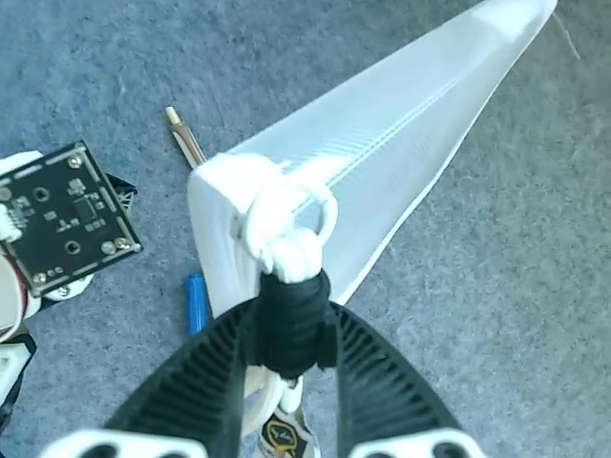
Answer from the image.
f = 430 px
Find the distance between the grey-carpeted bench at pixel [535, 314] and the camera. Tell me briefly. Around 319 millimetres.
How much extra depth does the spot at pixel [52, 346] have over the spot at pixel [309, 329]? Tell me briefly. 154 millimetres farther.
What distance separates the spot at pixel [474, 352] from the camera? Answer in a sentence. The spot at pixel [474, 352] sits about 309 millimetres away.
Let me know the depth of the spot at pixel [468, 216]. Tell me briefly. Roughly 314 millimetres from the viewpoint.
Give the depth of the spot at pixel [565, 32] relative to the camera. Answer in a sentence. That's 335 millimetres.
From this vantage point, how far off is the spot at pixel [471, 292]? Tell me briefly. Estimated at 311 millimetres.
